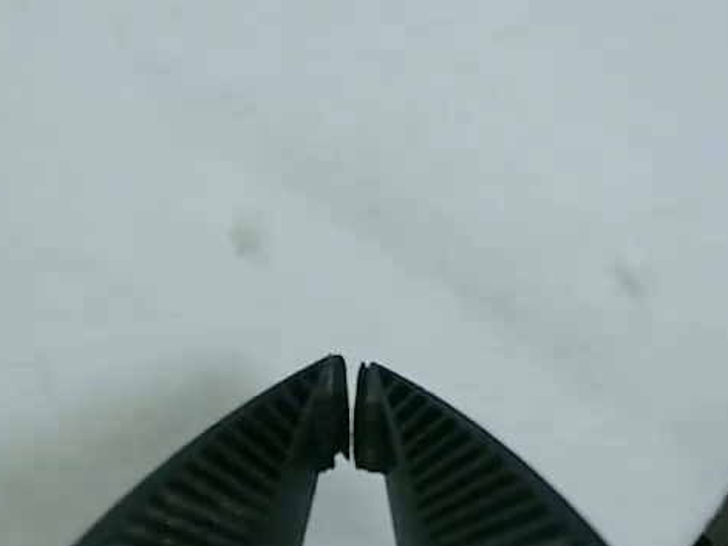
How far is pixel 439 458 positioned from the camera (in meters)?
0.10

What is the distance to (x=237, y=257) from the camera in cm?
15.9

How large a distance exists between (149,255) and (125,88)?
0.04m

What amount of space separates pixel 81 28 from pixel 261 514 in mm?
116

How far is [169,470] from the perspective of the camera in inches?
3.77

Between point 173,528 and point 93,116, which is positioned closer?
point 173,528

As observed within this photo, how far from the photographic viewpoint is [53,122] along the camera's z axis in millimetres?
152

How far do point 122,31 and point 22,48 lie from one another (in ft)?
0.07

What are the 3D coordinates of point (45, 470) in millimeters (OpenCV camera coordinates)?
(-68, 42, 153)

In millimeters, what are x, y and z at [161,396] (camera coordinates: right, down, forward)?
(-44, 27, 153)

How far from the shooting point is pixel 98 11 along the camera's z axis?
15.5cm

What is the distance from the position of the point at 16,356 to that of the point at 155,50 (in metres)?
0.07

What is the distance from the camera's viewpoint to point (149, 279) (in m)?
0.15

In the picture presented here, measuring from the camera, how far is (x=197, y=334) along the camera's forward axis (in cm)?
15.5

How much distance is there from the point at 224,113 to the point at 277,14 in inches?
1.06

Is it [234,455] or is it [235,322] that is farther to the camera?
[235,322]

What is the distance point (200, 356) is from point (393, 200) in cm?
6.0

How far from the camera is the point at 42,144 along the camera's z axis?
15.1cm

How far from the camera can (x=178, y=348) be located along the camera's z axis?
154 mm

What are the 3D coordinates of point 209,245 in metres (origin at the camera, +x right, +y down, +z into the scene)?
(-0.034, -0.006, 0.157)

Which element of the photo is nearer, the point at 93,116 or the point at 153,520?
the point at 153,520
